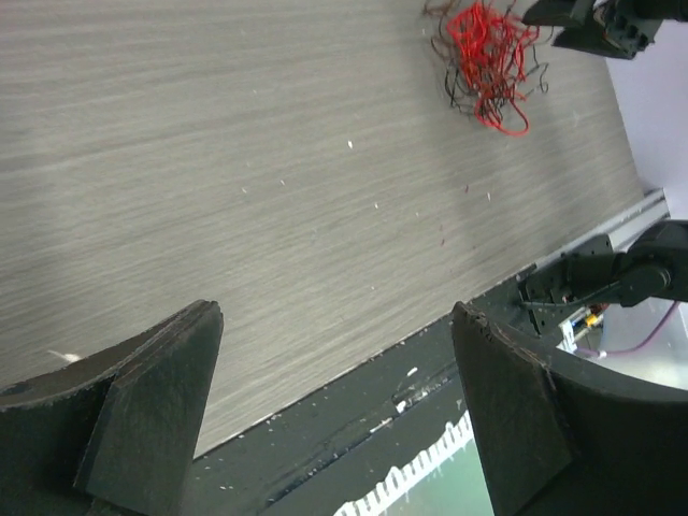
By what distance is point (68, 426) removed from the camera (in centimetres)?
6.6

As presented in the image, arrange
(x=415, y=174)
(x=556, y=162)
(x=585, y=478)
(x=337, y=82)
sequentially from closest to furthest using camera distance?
1. (x=585, y=478)
2. (x=337, y=82)
3. (x=415, y=174)
4. (x=556, y=162)

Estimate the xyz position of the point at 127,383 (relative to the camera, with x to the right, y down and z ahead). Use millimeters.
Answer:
(-43, 24, 83)

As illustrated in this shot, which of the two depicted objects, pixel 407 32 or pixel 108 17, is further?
pixel 407 32

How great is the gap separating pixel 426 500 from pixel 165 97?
416 mm

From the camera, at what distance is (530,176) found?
522 millimetres

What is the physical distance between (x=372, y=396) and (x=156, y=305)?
0.20m

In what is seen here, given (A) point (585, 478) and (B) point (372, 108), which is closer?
(A) point (585, 478)

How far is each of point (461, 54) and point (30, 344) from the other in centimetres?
47.6

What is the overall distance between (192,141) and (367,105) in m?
0.17

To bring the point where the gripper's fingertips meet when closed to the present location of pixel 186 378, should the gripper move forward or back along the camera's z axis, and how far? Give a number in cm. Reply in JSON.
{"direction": "back", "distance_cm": 3.4}

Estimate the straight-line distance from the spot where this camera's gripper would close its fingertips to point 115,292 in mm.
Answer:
203

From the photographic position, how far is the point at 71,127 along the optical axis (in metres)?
0.28

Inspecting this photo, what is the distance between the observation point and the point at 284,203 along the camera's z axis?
35.2 cm

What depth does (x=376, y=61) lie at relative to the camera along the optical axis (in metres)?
0.41

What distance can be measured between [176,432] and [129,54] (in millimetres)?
295

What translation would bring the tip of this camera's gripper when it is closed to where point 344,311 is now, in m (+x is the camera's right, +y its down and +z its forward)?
(0.003, 0.026, 0.222)

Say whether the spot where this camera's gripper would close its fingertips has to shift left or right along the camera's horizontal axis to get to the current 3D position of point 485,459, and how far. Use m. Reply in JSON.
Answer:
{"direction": "right", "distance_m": 0.042}

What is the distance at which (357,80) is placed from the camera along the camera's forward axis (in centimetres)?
40.2

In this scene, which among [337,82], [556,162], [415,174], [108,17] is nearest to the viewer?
[108,17]

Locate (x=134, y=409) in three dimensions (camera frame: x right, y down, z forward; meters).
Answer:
(-0.044, 0.031, 0.087)

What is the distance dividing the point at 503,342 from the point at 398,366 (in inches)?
11.91

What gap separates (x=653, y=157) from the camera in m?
0.69

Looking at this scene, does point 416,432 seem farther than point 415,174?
No

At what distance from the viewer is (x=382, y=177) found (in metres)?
0.41

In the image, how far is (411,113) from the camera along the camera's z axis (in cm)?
43.2

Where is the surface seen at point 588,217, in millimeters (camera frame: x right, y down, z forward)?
(338, -59, 581)
